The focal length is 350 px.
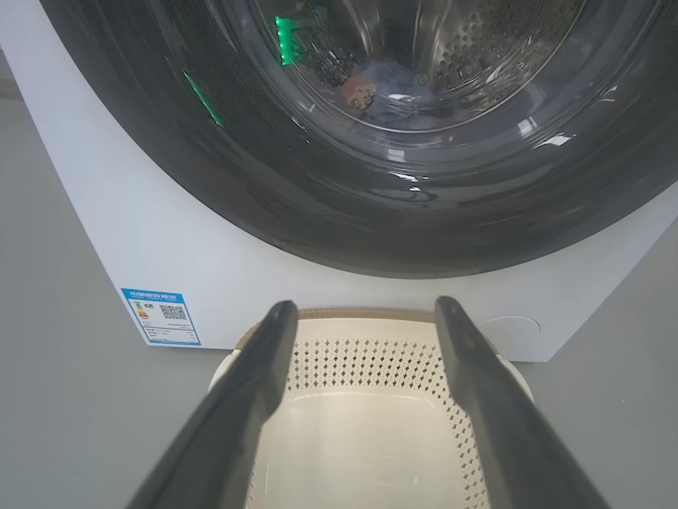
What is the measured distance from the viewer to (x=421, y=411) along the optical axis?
1.439ft

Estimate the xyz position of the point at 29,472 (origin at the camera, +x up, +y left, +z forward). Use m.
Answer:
(-0.229, 0.325, 0.380)

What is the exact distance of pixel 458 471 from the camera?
0.351 m

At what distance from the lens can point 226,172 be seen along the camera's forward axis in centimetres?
25.4

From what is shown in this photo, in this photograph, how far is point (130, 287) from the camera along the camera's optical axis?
0.390m

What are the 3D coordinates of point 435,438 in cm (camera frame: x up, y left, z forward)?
(-22.1, -11.6, 40.6)

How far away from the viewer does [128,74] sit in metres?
0.216

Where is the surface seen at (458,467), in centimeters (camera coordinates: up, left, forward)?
(-22.4, -12.6, 35.2)

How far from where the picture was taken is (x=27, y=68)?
0.235m

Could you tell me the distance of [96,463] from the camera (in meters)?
0.394

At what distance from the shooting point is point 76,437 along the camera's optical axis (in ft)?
1.352

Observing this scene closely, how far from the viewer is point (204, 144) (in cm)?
24.5

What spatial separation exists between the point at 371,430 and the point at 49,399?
0.390 meters
